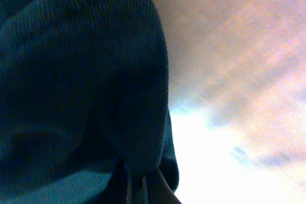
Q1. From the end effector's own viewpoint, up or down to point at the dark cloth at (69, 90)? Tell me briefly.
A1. Up, as the camera sees it.

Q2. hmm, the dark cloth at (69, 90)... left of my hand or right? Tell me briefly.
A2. Left, that's it.

